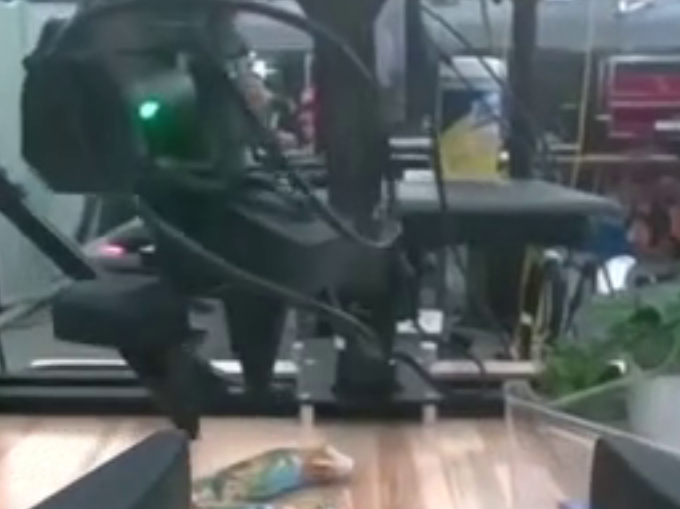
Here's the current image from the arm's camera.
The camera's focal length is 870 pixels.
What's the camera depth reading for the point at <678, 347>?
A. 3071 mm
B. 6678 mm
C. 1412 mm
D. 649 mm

D.

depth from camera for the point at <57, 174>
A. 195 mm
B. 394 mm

B.

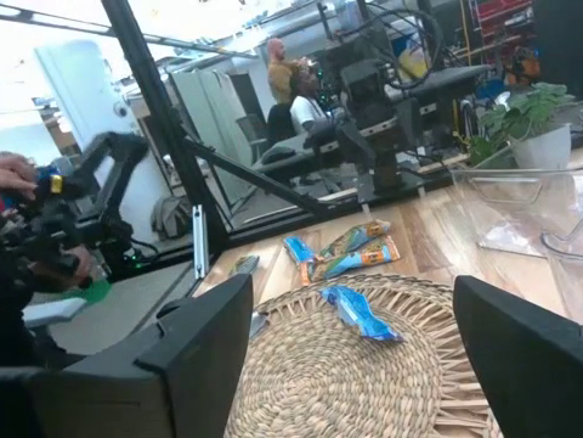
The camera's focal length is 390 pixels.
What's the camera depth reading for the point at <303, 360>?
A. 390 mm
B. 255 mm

A.

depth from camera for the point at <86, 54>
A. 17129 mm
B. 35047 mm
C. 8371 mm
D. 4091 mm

D.

